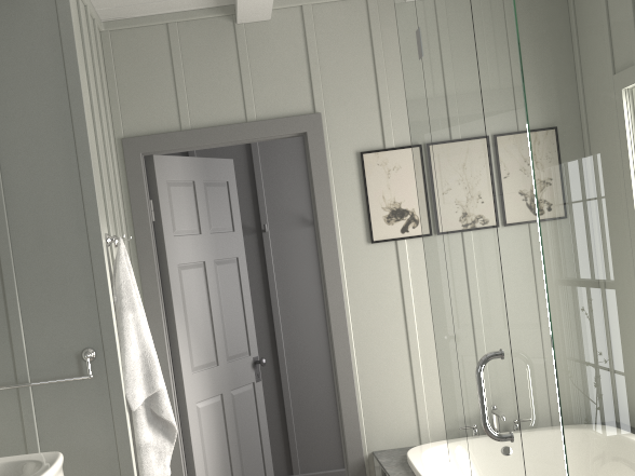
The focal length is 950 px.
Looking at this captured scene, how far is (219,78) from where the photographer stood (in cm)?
482

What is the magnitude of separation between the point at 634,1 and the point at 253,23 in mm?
3041

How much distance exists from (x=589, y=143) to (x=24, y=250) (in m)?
2.43

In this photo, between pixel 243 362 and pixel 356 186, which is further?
pixel 243 362

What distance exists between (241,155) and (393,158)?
1.53m

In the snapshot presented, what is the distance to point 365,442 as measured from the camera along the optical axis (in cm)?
483

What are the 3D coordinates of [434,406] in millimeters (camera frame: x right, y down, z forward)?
(593, 858, 4874)

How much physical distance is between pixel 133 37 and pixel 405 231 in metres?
1.67

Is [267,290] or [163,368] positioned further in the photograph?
[267,290]

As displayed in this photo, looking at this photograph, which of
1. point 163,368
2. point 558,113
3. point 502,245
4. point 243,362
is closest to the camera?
point 558,113

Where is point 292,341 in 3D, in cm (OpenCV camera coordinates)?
(-16, 67, 613)

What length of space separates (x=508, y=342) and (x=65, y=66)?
2231mm

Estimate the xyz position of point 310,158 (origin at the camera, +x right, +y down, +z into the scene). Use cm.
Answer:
(-4, -40, 483)

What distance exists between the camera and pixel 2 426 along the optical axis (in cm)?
369

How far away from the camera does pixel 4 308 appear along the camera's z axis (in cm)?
370

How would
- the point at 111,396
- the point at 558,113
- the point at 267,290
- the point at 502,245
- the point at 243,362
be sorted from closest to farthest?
1. the point at 558,113
2. the point at 502,245
3. the point at 111,396
4. the point at 243,362
5. the point at 267,290

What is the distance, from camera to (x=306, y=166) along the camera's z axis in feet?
20.2

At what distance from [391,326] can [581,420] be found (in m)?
2.88

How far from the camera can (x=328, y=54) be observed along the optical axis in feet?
16.0

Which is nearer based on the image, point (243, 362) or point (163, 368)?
point (163, 368)

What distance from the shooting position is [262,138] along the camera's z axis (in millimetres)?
4846

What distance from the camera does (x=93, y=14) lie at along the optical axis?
4.46m

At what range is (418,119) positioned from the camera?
9.96ft
